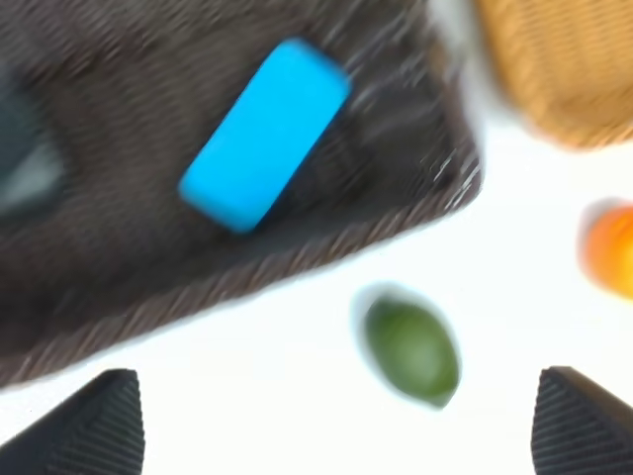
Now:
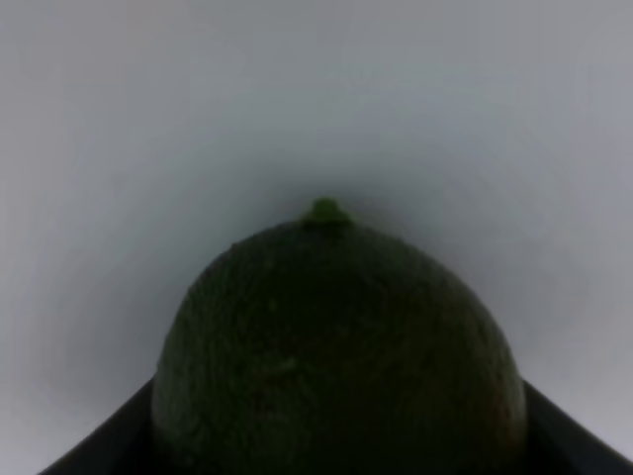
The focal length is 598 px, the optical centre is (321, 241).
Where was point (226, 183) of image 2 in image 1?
[365, 298]
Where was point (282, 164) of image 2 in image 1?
[379, 287]
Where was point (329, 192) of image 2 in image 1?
[395, 290]
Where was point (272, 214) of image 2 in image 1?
[380, 303]
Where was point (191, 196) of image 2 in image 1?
[356, 305]
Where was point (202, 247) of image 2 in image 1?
[363, 320]
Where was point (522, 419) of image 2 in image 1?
on the gripper
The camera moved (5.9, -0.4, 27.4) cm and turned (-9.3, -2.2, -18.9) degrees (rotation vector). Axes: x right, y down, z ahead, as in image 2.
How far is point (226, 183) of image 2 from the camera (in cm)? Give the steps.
Match in image 1: (365, 298)
Lens distortion: small
Without the rotation = (365, 298) rotated by (9.3, 2.2, 18.9) degrees = (383, 217)
Disparity in x = 383 - 226 = 157 px
Pixels from centre = 383 - 321 = 62 px
Depth = (focal length * move right - pixels from centre * move ahead) / disparity = (598 * 5.9 - 62 * 27.4) / 157 = (3528.2 - 1698.8) / 157 = 1829.4 / 157 = 11.7 cm
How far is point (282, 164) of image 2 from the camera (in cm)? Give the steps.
Match in image 1: (379, 287)
Lens distortion: small
Without the rotation = (379, 287) rotated by (9.3, 2.2, 18.9) degrees = (400, 212)
Disparity in x = 400 - 282 = 118 px
Pixels from centre = 400 - 321 = 79 px
Depth = (focal length * move right - pixels from centre * move ahead) / disparity = (598 * 5.9 - 79 * 27.4) / 118 = (3528.2 - 2164.6) / 118 = 1363.6 / 118 = 11.6 cm
